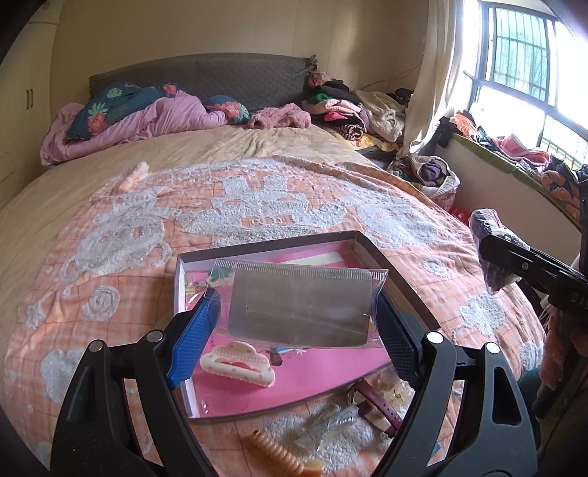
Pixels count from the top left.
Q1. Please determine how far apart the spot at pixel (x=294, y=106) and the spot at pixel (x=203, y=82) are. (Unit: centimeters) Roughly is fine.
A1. 82 cm

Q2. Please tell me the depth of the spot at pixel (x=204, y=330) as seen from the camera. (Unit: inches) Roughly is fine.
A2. 3 in

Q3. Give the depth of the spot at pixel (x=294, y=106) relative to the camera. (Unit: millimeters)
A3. 1483 mm

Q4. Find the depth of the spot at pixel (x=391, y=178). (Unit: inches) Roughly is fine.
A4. 28 in

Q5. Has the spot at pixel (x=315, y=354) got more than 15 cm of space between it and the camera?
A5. yes

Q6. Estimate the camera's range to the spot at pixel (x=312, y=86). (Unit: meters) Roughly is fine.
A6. 1.67 m

